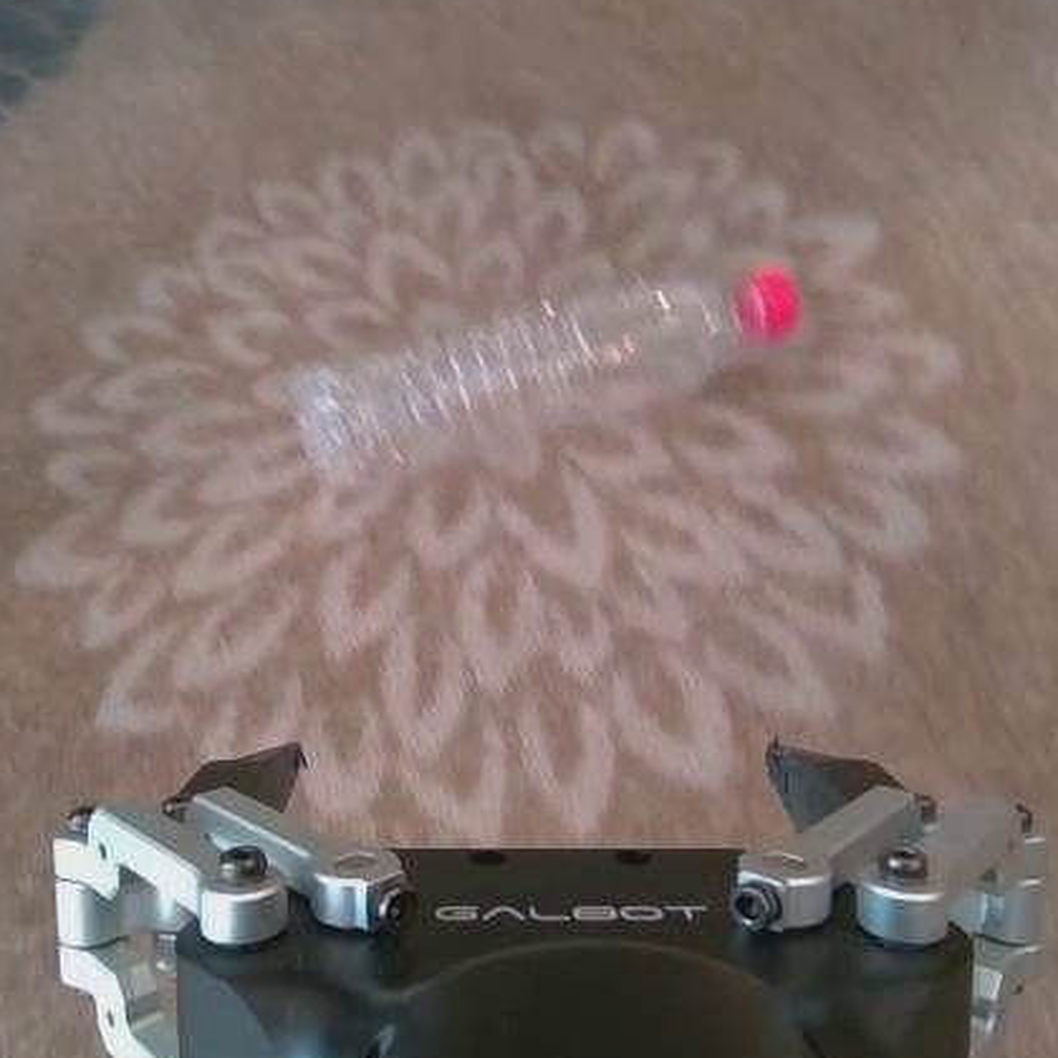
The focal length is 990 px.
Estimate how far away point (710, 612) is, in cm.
40.8
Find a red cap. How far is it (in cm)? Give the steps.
Position in the image: (766, 301)
Endpoints: (767, 268), (767, 342)
Apparent size = 342 − 268 = 74 px
True size ≈ 3.3 cm
Distance = focal length × true size ÷ apparent size = 990 × 3.3 ÷ 74 = 44.1 cm
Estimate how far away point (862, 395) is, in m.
0.463
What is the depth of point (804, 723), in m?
0.376
